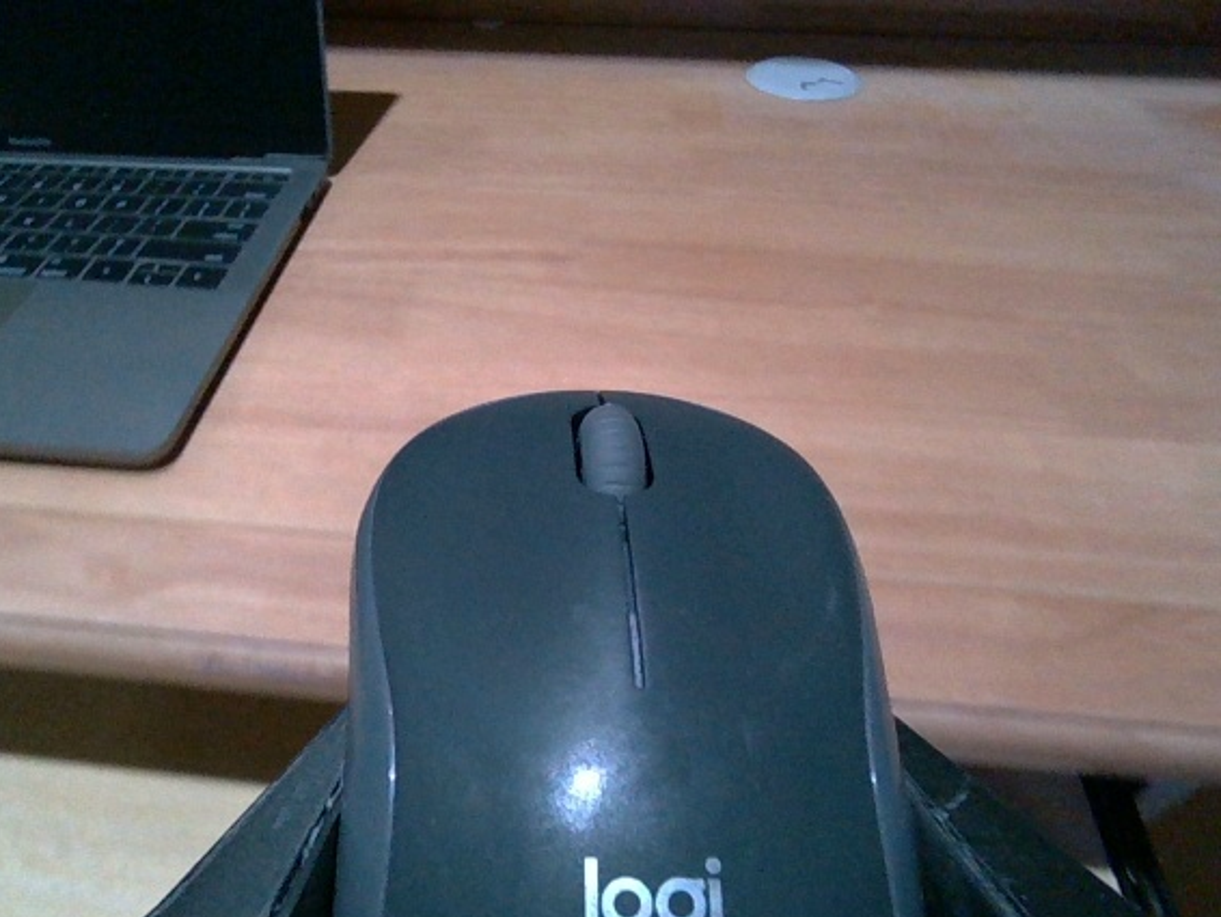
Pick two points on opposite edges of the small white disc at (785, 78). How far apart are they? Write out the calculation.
Actual size ≈ 7.3 cm
Opposite edges: (745, 78), (859, 78)
Size in pixels = 859 − 745 = 114 px
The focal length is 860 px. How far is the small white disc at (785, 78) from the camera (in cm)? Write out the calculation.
Distance from the camera = focal length × actual size ÷ size in pixels = 860 × 7.3 ÷ 114 = 55.1 cm
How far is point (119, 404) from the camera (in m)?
0.285
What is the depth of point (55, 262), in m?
0.349
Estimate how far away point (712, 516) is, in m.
0.091
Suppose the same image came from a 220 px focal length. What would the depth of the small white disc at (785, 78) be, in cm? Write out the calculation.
Distance from the camera = focal length × actual size ÷ size in pixels = 220 × 7.3 ÷ 114 = 14.1 cm
